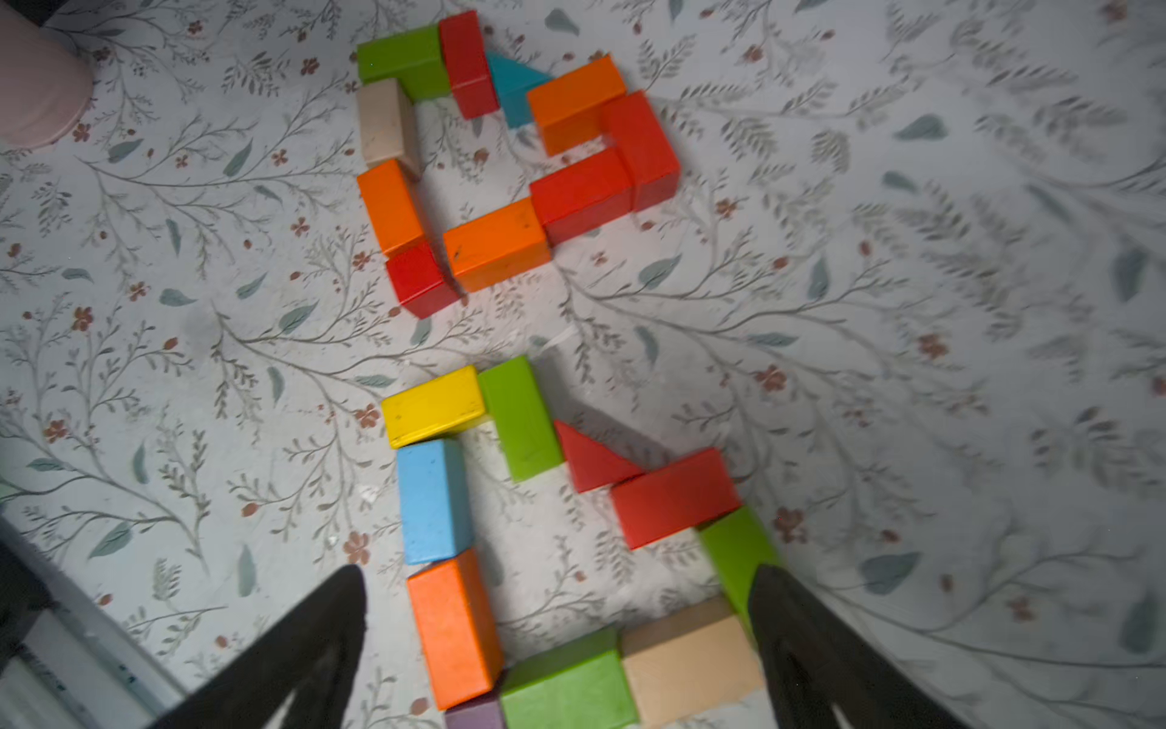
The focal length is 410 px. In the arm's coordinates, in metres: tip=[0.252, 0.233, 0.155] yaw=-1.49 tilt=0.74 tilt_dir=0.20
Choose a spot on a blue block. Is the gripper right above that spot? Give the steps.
Blue block: pixel (431, 464)
Going straight down, the gripper lands at: (593, 523)
Offset right in the picture ≈ -0.088 m
Offset up in the picture ≈ 0.029 m
Picture right, in the arm's axes = (cos(yaw), sin(yaw)) = (cos(-1.49), sin(-1.49)) = (0.081, -0.997)
Picture up, in the arm's axes = (-sin(yaw), cos(yaw)) = (0.997, 0.081)
Move = offset right · picture right + offset up · picture up = -0.088 · (0.081, -0.997) + 0.029 · (0.997, 0.081) = (0.022, 0.090) m
Target = tip + move = (0.252, 0.233) + (0.022, 0.090) = (0.274, 0.323) m
Length of the move = √(0.022² + 0.090²) = 0.093 m
Lined up (within 0.02 m)? 0.093 ≥ 0.02, so no
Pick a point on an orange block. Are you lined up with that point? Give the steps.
Orange block: pixel (447, 590)
Going straight down, the gripper lands at: (593, 523)
Offset right in the picture ≈ -0.075 m
Offset up in the picture ≈ -0.030 m
Picture right, in the arm's axes = (cos(yaw), sin(yaw)) = (cos(-1.49), sin(-1.49)) = (0.081, -0.997)
Picture up, in the arm's axes = (-sin(yaw), cos(yaw)) = (0.997, 0.081)
Move = offset right · picture right + offset up · picture up = -0.075 · (0.081, -0.997) + (-0.030) · (0.997, 0.081) = (-0.036, 0.072) m
Target = tip + move = (0.252, 0.233) + (-0.036, 0.072) = (0.216, 0.305) m
Length of the move = √((-0.036)² + 0.072²) = 0.080 m
Lined up (within 0.02 m)? 0.080 ≥ 0.02, so no
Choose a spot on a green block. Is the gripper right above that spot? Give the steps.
Green block: pixel (516, 406)
Going straight down, the gripper lands at: (593, 523)
Offset right in the picture ≈ -0.041 m
Offset up in the picture ≈ 0.059 m
Picture right, in the arm's axes = (cos(yaw), sin(yaw)) = (cos(-1.49), sin(-1.49)) = (0.081, -0.997)
Picture up, in the arm's axes = (-sin(yaw), cos(yaw)) = (0.997, 0.081)
Move = offset right · picture right + offset up · picture up = -0.041 · (0.081, -0.997) + 0.059 · (0.997, 0.081) = (0.056, 0.046) m
Target = tip + move = (0.252, 0.233) + (0.056, 0.046) = (0.308, 0.279) m
Length of the move = √(0.056² + 0.046²) = 0.072 m
Lined up (within 0.02 m)? 0.072 ≥ 0.02, so no
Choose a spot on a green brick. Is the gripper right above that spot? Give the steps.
Green brick: pixel (402, 56)
Going straight down, the gripper lands at: (593, 523)
Offset right in the picture ≈ -0.131 m
Offset up in the picture ≈ 0.291 m
Picture right, in the arm's axes = (cos(yaw), sin(yaw)) = (cos(-1.49), sin(-1.49)) = (0.081, -0.997)
Picture up, in the arm's axes = (-sin(yaw), cos(yaw)) = (0.997, 0.081)
Move = offset right · picture right + offset up · picture up = -0.131 · (0.081, -0.997) + 0.291 · (0.997, 0.081) = (0.280, 0.154) m
Target = tip + move = (0.252, 0.233) + (0.280, 0.154) = (0.532, 0.387) m
Length of the move = √(0.280² + 0.154²) = 0.320 m
Lined up (within 0.02 m)? 0.320 ≥ 0.02, so no
